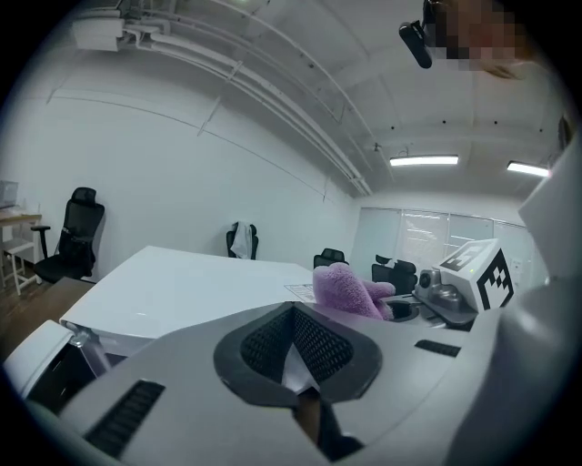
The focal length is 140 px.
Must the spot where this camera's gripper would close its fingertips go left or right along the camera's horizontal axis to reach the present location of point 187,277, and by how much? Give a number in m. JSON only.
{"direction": "left", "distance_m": 0.168}

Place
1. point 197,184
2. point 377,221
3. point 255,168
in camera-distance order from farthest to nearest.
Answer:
point 377,221, point 255,168, point 197,184

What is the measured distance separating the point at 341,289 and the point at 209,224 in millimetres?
1800

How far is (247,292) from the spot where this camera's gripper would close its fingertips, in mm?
114

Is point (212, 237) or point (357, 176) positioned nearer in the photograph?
point (212, 237)

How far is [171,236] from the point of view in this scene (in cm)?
127.9

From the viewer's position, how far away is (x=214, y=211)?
1.57 meters

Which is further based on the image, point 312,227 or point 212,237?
point 312,227

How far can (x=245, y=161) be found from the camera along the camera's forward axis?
1743 millimetres

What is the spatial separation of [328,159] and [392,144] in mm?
1450

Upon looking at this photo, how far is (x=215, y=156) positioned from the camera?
1.48m

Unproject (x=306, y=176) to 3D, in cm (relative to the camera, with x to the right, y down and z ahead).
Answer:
(30.5, -113.5, 251.7)

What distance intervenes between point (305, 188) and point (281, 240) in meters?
1.08

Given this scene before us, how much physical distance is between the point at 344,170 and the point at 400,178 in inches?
68.59

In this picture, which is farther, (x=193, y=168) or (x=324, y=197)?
(x=324, y=197)

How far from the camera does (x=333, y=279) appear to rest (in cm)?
10.1

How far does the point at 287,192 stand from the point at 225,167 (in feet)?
3.49

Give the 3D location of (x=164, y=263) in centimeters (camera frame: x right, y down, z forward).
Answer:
(-22.6, 5.1, 19.1)

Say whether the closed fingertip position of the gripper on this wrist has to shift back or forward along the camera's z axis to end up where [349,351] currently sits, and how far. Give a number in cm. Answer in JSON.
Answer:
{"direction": "back", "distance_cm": 6.1}

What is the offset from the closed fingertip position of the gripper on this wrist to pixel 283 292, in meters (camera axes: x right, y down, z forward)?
(-0.021, 0.044, 0.111)

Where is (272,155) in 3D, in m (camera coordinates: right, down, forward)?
(-0.298, -1.274, 2.002)

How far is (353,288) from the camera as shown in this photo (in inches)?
3.83

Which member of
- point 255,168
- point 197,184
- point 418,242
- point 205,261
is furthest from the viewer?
point 418,242

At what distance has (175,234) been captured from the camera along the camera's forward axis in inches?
51.66

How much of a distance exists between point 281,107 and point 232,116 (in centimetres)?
69.9

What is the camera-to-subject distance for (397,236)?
281.8 cm

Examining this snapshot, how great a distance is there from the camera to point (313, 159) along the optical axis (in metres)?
2.58
